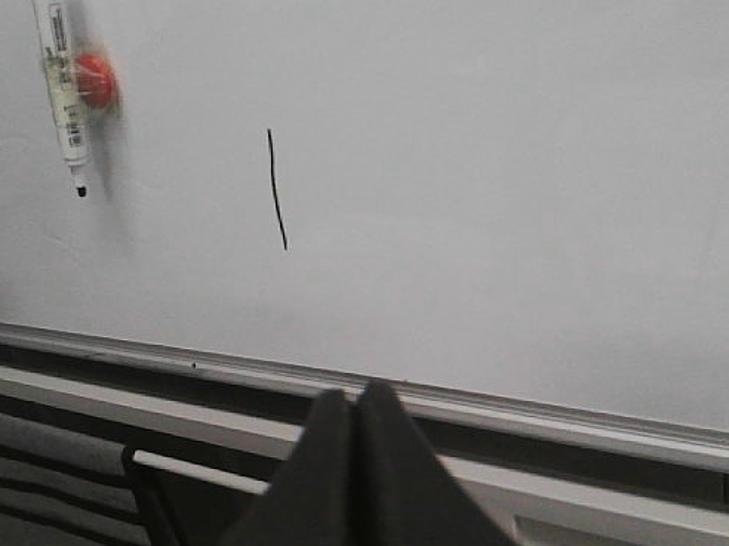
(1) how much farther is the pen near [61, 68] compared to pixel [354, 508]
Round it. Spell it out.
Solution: Twenty-eight centimetres
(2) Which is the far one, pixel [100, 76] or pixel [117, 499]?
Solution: Pixel [117, 499]
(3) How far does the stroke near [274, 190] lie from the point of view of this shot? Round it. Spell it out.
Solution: Thirty-eight centimetres
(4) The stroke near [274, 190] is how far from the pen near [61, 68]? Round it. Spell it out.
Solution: Thirteen centimetres
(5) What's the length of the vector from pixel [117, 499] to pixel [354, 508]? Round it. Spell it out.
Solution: Fifty-eight centimetres
